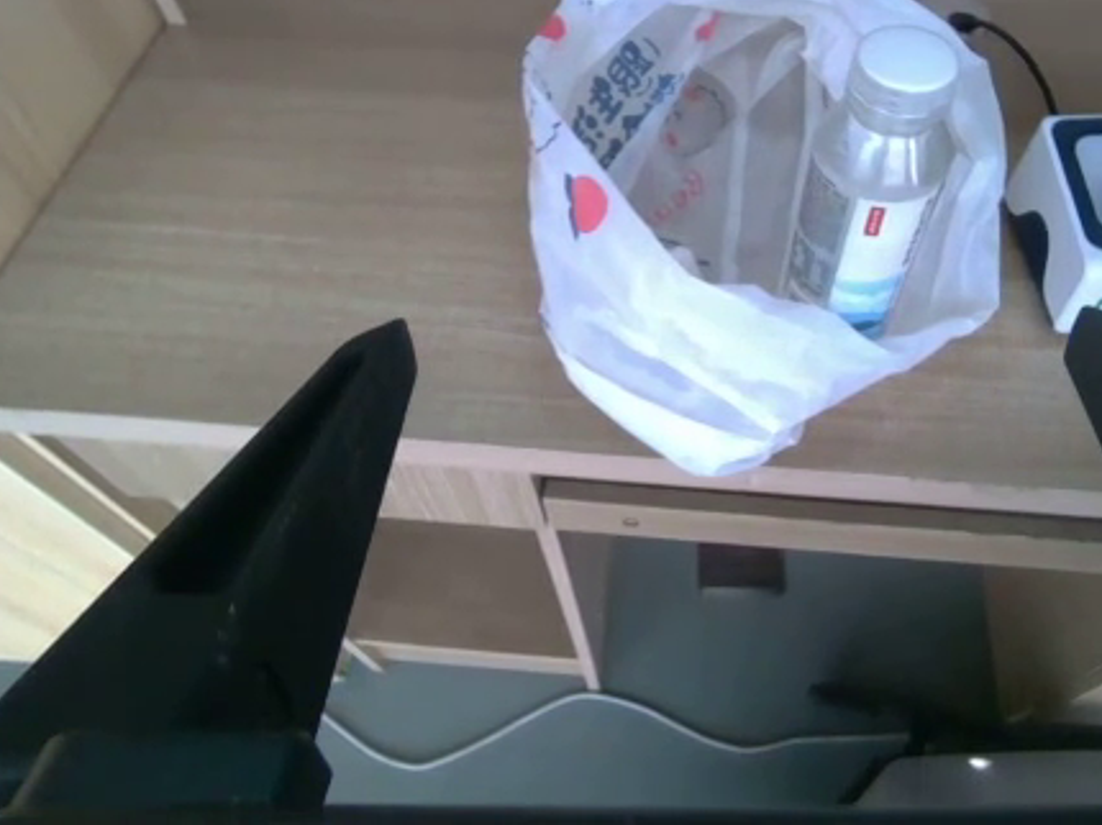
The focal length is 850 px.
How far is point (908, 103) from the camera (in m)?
0.30
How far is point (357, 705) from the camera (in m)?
1.03
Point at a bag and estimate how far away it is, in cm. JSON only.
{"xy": [690, 52], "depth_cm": 54.0}
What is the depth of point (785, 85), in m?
0.57
